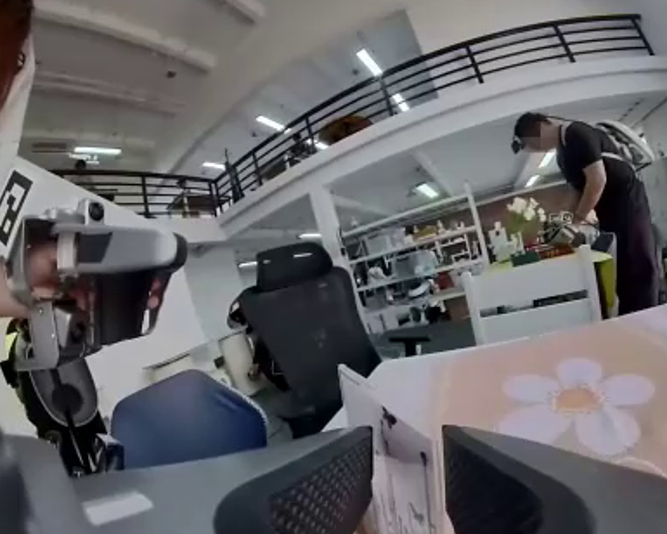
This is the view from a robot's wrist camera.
How far do you reckon the spot at (581, 442) is from the spot at (492, 212) in m?

6.75

quick q: the person seen at (596, 201) farther from cam than the spot at (522, 361)? (Y/N)

Y

I'd like the distance from the camera to the spot at (187, 156). Measure in m.

5.97

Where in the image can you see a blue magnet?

not visible

